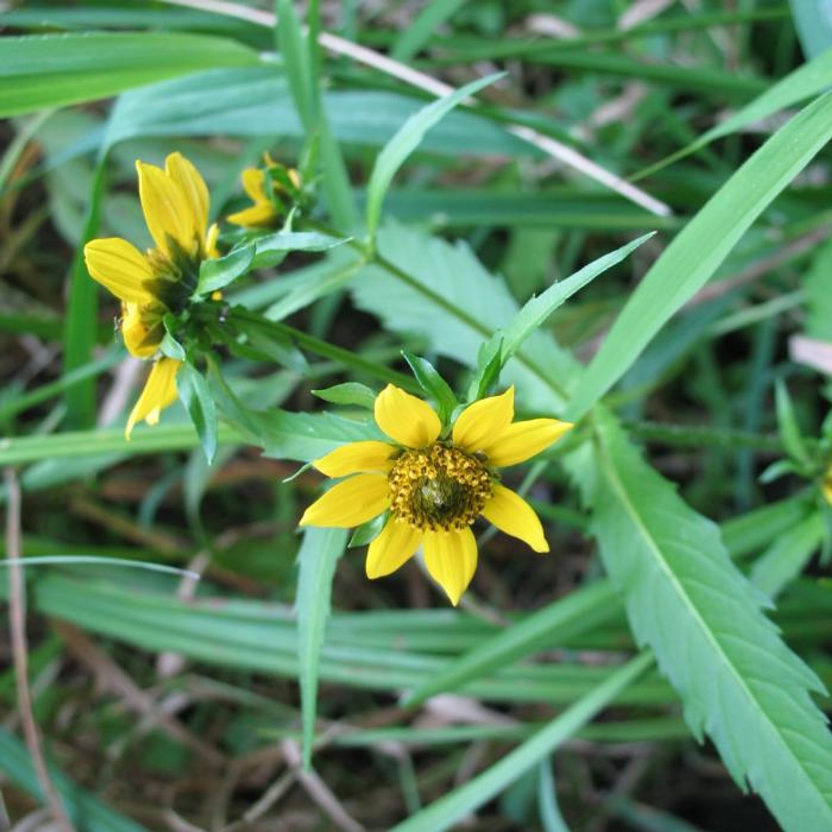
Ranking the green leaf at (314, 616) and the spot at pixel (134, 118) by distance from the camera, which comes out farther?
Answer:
the spot at pixel (134, 118)
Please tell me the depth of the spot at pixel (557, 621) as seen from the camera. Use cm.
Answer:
29.7 centimetres
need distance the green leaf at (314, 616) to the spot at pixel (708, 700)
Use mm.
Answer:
66 millimetres
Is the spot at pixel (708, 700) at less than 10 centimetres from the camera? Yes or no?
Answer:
no
